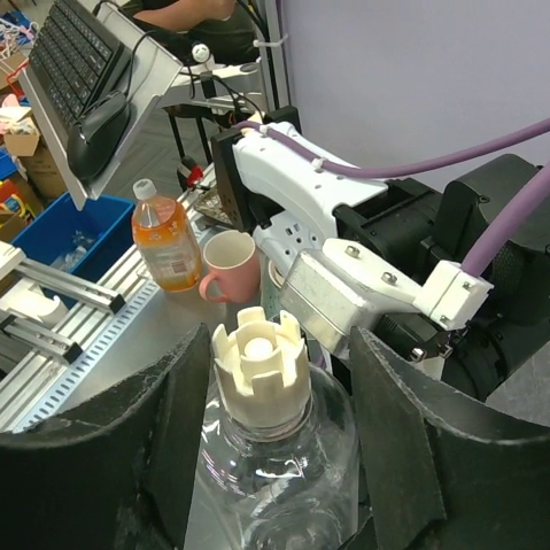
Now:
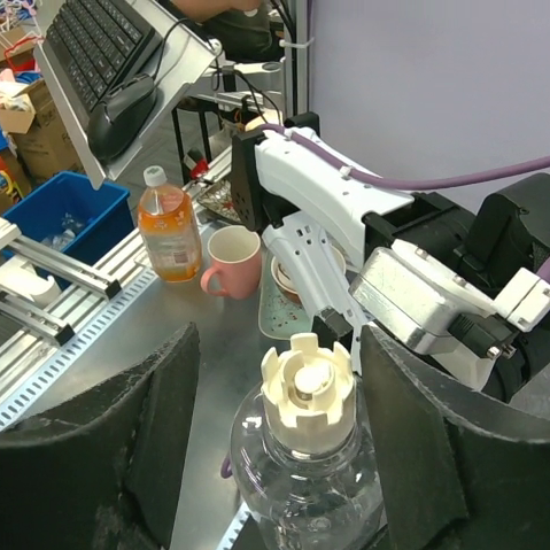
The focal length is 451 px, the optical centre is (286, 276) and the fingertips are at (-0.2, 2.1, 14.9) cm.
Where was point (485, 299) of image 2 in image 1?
[416, 295]
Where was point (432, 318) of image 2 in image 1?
[351, 322]
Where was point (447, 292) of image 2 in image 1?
[372, 291]
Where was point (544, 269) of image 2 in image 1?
[468, 260]
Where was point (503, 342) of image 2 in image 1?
[431, 342]
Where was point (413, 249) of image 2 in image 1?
[344, 247]
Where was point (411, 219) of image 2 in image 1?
[384, 209]
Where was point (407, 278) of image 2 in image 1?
[326, 280]
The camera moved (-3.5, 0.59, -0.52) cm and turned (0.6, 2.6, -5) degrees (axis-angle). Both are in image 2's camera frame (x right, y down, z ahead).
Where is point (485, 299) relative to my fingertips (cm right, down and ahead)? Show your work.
Match in image 1: (416, 295)
Lens distortion: small
Without the rotation = (416, 295) rotated by (-0.6, -2.6, 5) degrees = (392, 310)
Disparity in x = 392 - 485 = -93 px
Pixels from centre = 392 - 286 = 106 px
Depth = (focal length * move right - pixels from centre * move ahead) / disparity = (451 * (-3.5) - 106 * (-0.52)) / (-93) = (-1578.5 - (-55.12)) / (-93) = -1523.38 / (-93) = 16.4 cm
Right of the camera = (x - centre x) * depth / focal length = (485 - 286) * 16.4 / 451 = 7.2 cm
Down from the camera = (y - centre y) * depth / focal length = (299 - 276) * 16.4 / 451 = 0.8 cm
Offset = (right, down, depth) - fingertips = (7.2, 0.8, 16.4) - (-0.2, 2.1, 14.9) = (7.4, -1.3, 1.5) cm
Between the fingers? no
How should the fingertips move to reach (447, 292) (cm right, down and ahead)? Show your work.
Match in image 1: (372, 291)
Lens distortion: small
Without the rotation = (372, 291) rotated by (-0.6, -2.6, 5) degrees = (349, 302)
Disparity in x = 349 - 447 = -98 px
Pixels from centre = 349 - 286 = 63 px
Depth = (focal length * move right - pixels from centre * move ahead) / disparity = (451 * (-3.5) - 63 * (-0.52)) / (-98) = (-1578.5 - (-32.76)) / (-98) = -1545.74 / (-98) = 15.8 cm
Right of the camera = (x - centre x) * depth / focal length = (447 - 286) * 15.8 / 451 = 5.6 cm
Down from the camera = (y - centre y) * depth / focal length = (292 - 276) * 15.8 / 451 = 0.6 cm
Offset = (right, down, depth) - fingertips = (5.6, 0.6, 15.8) - (-0.2, 2.1, 14.9) = (5.8, -1.5, 0.9) cm
Between the fingers? no
